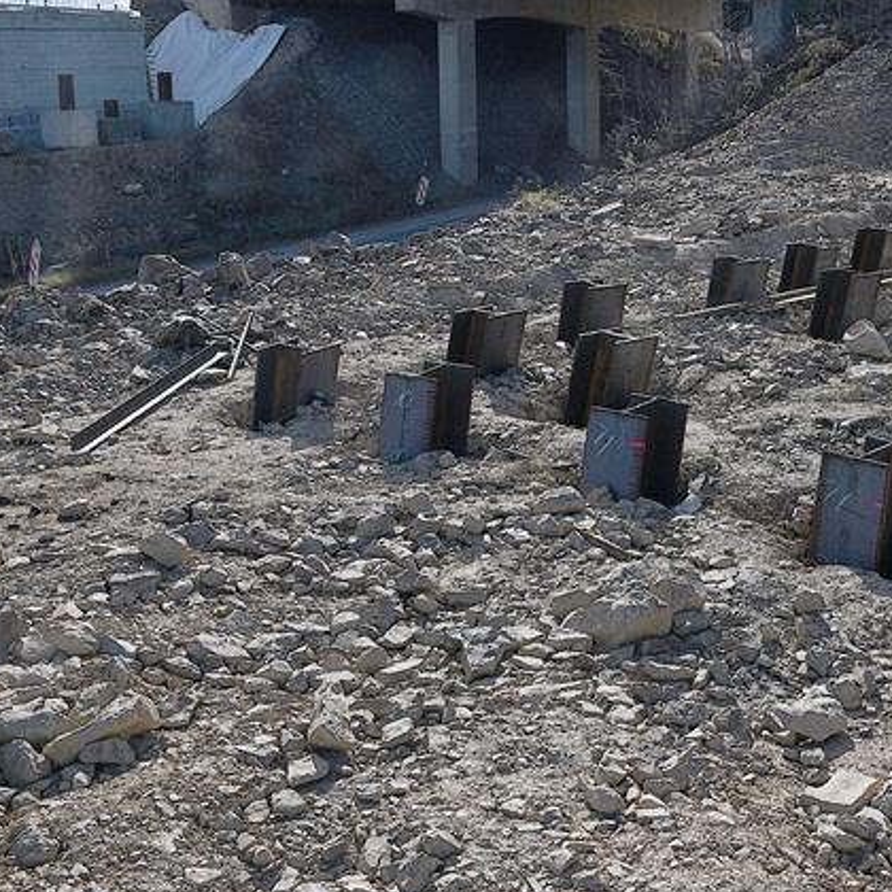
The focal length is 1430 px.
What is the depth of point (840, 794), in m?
4.738
